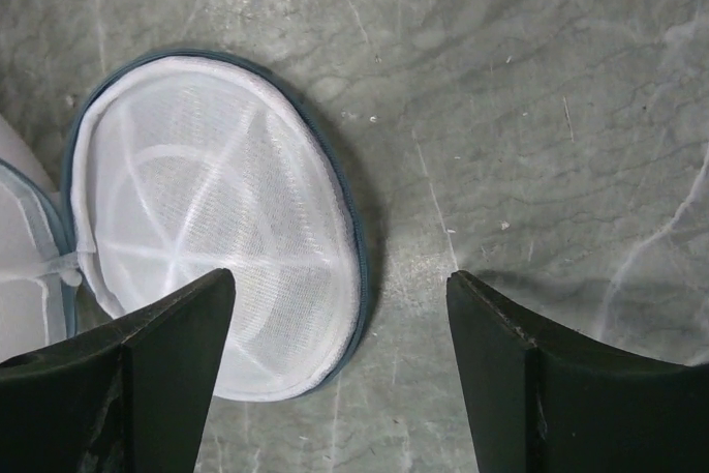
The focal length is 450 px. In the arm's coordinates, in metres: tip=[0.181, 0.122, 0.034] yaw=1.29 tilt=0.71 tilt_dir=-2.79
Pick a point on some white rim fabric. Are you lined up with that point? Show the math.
White rim fabric: pixel (205, 193)
Where the gripper would land, going straight down: (360, 262)
Error right in the image ≈ -0.064 m
Error up in the image ≈ 0.021 m
Image right, in the arm's axes = (cos(yaw), sin(yaw)) = (cos(1.29), sin(1.29)) = (0.277, 0.961)
Image up, in the arm's axes = (-sin(yaw), cos(yaw)) = (-0.961, 0.277)
Move = error right × image right + error up × image up = -0.064 × (0.277, 0.961) + 0.021 × (-0.961, 0.277) = (-0.038, -0.056) m
Target = tip + move = (0.181, 0.122) + (-0.038, -0.056) = (0.143, 0.066) m
Distance to move = √((-0.038)² + (-0.056)²) = 0.068 m
Lined up (within 0.02 m)? 0.068 ≥ 0.02, so no
